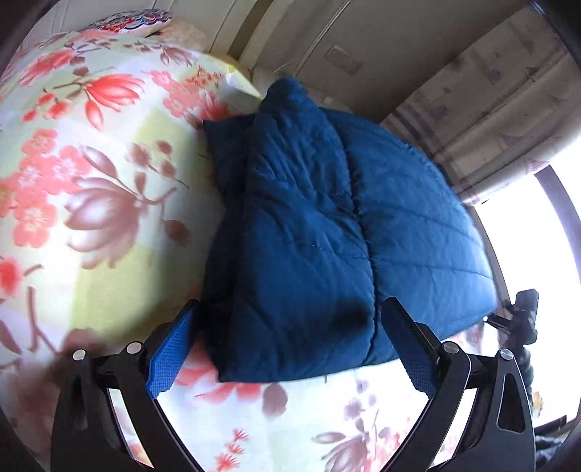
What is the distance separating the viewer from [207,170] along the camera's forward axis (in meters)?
0.171

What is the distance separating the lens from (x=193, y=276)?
12.8 centimetres

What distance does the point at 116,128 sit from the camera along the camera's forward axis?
0.330 ft

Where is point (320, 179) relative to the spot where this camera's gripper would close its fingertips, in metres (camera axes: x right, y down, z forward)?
(0.019, -0.075, 0.014)

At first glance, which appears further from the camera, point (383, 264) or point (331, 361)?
point (383, 264)

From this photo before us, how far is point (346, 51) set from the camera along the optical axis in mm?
712

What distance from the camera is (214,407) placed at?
94mm

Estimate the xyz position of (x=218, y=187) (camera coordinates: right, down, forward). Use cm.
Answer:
(-5.9, -4.2, 17.0)

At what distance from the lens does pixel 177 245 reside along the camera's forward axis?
12.6 centimetres

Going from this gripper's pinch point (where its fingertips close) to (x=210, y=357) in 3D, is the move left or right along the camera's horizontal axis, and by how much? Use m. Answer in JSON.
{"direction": "left", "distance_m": 0.045}

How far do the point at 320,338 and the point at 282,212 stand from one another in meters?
0.070

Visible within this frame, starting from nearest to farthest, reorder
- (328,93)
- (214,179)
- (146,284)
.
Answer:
(146,284) → (214,179) → (328,93)

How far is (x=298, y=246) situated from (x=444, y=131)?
0.975 m

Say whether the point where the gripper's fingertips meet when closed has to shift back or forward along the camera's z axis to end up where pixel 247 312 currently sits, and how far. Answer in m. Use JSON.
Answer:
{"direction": "back", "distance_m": 0.032}

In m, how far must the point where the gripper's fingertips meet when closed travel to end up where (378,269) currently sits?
0.058

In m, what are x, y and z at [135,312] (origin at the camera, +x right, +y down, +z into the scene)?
(-0.078, 0.036, 0.088)

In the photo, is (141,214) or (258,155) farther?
(258,155)

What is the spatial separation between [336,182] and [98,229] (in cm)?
14.9

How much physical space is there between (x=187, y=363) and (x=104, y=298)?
0.055m

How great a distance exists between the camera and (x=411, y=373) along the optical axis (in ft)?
0.249

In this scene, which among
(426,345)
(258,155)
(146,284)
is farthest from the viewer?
(258,155)

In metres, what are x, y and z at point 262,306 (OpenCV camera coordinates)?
(-0.014, 0.031, 0.101)

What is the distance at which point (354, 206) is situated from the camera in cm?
14.7

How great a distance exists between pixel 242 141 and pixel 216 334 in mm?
145

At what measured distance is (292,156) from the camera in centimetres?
14.1

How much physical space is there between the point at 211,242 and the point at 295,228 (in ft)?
0.210

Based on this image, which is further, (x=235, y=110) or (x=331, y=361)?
(x=235, y=110)
